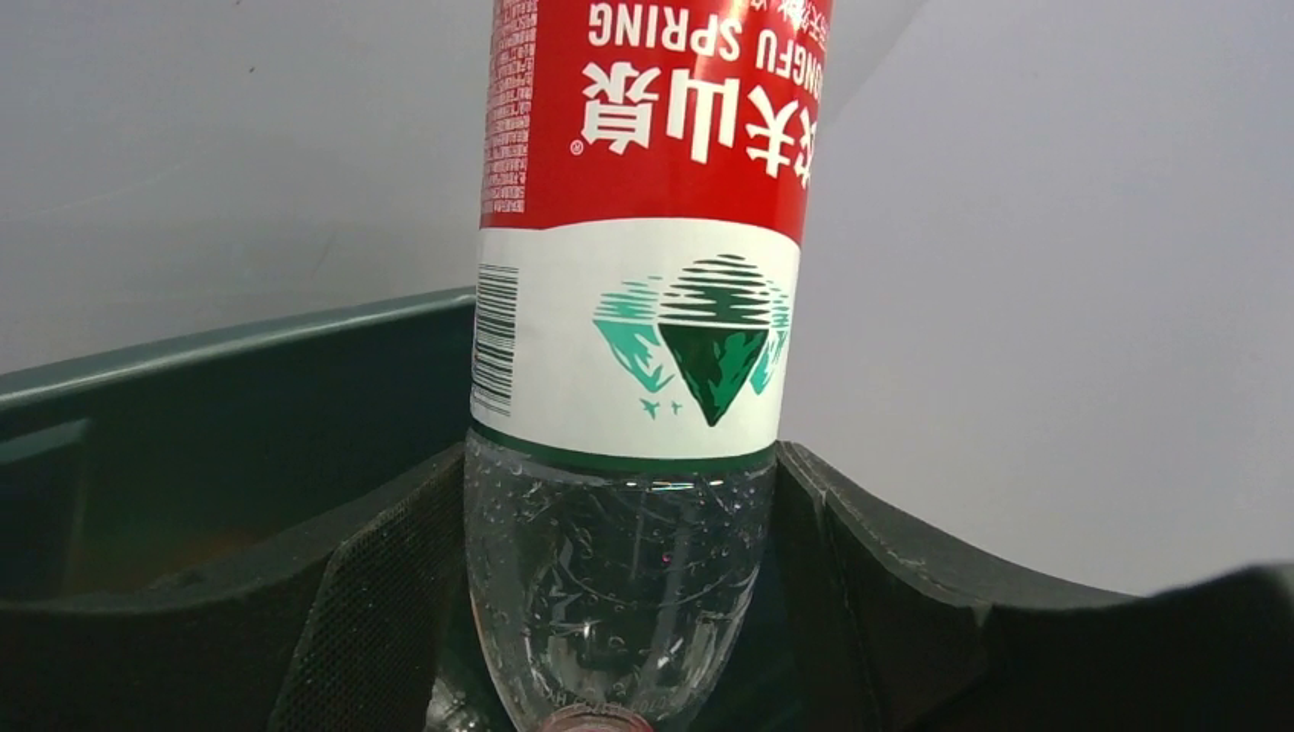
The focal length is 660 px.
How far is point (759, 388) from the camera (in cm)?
10.9
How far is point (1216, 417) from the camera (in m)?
0.58
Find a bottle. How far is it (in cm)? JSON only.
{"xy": [653, 128], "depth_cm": 9.5}
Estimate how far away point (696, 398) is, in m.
0.10
